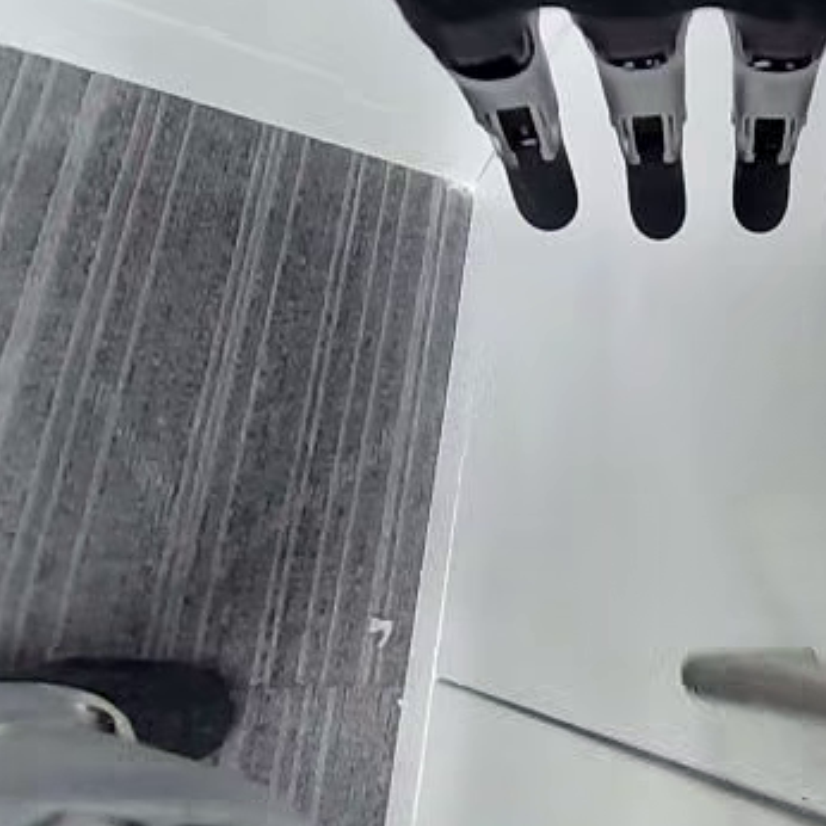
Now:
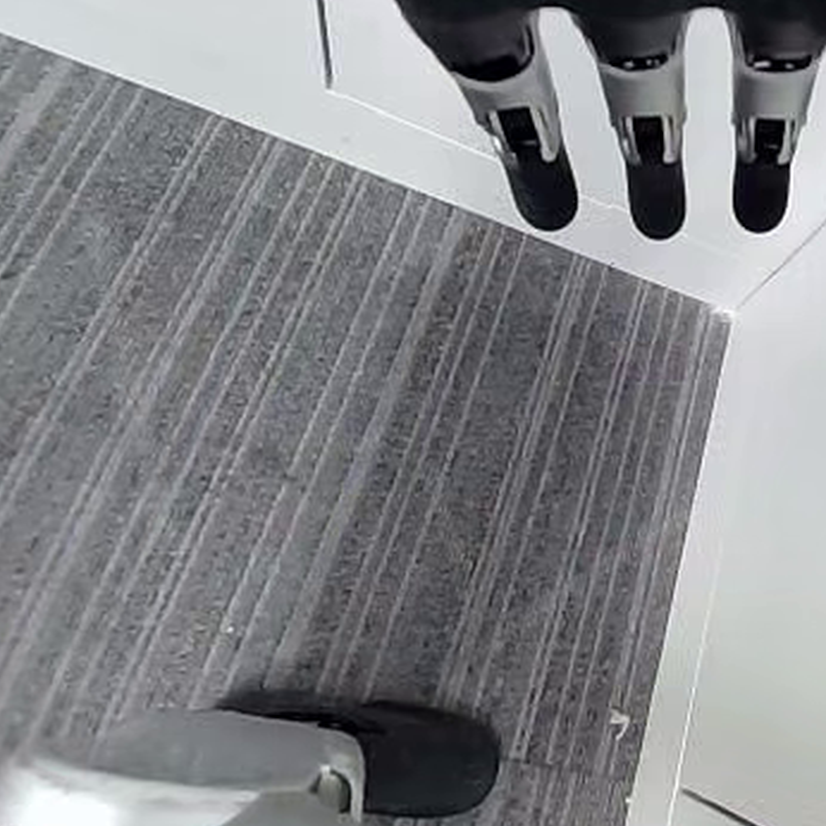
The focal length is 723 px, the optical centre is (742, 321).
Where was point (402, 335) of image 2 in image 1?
[38, 231]
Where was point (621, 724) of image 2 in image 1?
[383, 630]
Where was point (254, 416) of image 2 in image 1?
out of view
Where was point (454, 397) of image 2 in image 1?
[120, 301]
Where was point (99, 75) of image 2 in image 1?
out of view
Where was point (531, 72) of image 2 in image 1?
on the gripper
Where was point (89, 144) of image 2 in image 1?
out of view
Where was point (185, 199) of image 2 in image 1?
out of view
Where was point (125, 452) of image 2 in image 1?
out of view
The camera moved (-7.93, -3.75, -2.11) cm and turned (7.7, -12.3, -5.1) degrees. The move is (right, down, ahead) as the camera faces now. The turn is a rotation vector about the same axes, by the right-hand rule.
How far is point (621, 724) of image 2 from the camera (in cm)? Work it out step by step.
Match in image 1: (383, 630)
Lens distortion: small
With the camera's turn undone = (383, 630) rotated by (-7.7, 12.3, 5.1) degrees = (515, 694)
Parallax in x = 515 − 621 = -106 px
Pixels from centre = 515 − 742 = -227 px
Depth = (focal length × move right − pixels from centre × move ahead) ÷ parallax = (723 × (-7.93) − (-227) × (-2.11)) ÷ (-106) = (-5733.39 − 478.97) ÷ (-106) = -6212.36 ÷ (-106) = 58.6 cm
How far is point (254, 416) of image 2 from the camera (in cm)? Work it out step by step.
Match in image 1: out of view, so can't triangulate
Depth by eye ≈ 57.0 cm
